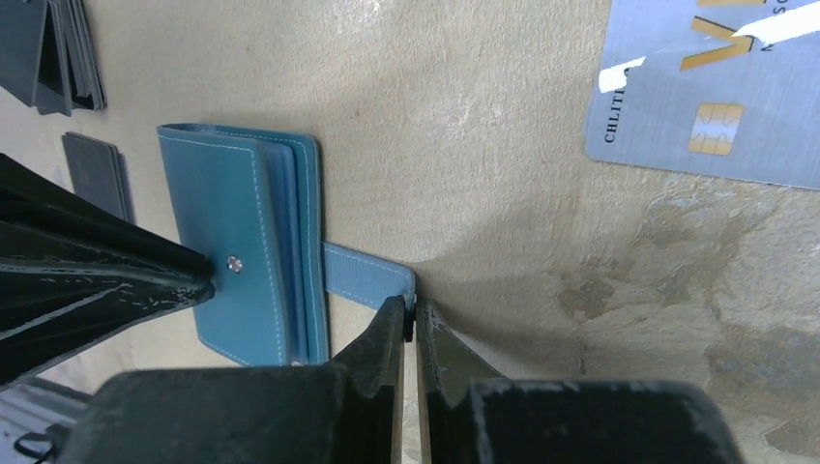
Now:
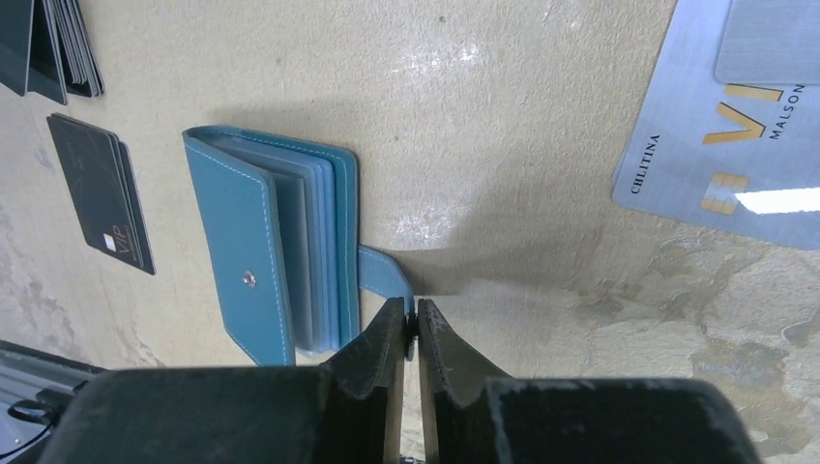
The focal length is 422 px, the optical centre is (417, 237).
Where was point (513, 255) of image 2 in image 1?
[484, 235]
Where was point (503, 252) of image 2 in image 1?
[473, 233]
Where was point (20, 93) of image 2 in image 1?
[29, 104]
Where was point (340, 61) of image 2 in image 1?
[302, 39]
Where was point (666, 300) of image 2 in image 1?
[665, 276]
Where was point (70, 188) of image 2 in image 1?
hidden
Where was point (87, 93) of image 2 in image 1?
[90, 105]
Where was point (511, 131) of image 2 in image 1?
[469, 89]
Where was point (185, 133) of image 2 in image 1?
[160, 126]
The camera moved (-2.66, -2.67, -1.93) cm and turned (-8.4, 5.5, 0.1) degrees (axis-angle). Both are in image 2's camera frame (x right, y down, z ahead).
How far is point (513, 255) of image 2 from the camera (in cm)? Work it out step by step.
Match in image 1: (484, 235)
Lens distortion: small
Without the rotation = (484, 235) rotated by (8.4, -5.5, -0.1) degrees = (443, 173)
Disparity in y = 173 - 255 = -82 px
Pixels from centre = 173 - 237 = -64 px
Depth = (focal length · move down - pixels from centre · move ahead) / disparity = (422 · (-2.67) - (-64) · (-1.93)) / (-82) = (-1126.74 - 123.52) / (-82) = -1250.26 / (-82) = 15.2 cm
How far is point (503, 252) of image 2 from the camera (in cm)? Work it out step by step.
Match in image 1: (473, 233)
Lens distortion: small
Without the rotation = (473, 233) rotated by (8.4, -5.5, -0.1) degrees = (432, 171)
Disparity in y = 171 - 252 = -81 px
Pixels from centre = 171 - 237 = -66 px
Depth = (focal length · move down - pixels from centre · move ahead) / disparity = (422 · (-2.67) - (-66) · (-1.93)) / (-81) = (-1126.74 - 127.38) / (-81) = -1254.12 / (-81) = 15.5 cm
